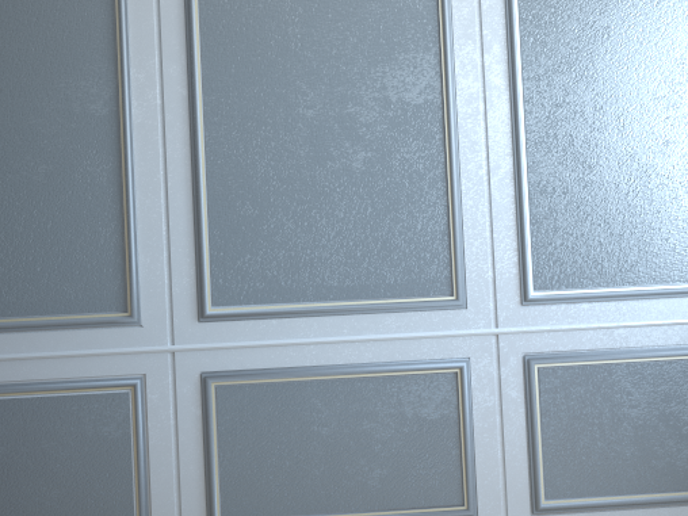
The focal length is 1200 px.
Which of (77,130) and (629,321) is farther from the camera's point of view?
(629,321)

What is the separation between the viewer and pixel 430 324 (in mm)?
3842

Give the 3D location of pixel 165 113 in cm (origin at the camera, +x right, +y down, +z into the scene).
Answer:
(-56, -45, 372)

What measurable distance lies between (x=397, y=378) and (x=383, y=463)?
270 mm

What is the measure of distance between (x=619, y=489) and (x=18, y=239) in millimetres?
2059

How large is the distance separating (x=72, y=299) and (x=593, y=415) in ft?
5.55

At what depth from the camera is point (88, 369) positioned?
3.69 meters

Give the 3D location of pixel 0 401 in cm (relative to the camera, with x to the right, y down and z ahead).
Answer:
(-105, 44, 366)

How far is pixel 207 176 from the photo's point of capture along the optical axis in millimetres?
3738

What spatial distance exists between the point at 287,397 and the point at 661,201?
136cm

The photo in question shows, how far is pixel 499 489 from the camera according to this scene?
12.7 ft

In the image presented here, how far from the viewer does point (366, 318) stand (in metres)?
3.81

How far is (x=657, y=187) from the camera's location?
3.94 metres

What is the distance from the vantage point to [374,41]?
3.81 meters

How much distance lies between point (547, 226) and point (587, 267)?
182 millimetres

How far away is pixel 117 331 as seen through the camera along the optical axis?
146 inches

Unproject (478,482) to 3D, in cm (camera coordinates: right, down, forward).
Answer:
(42, 71, 387)

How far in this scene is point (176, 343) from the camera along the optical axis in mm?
3731

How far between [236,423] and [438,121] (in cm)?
115

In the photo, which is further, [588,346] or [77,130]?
[588,346]
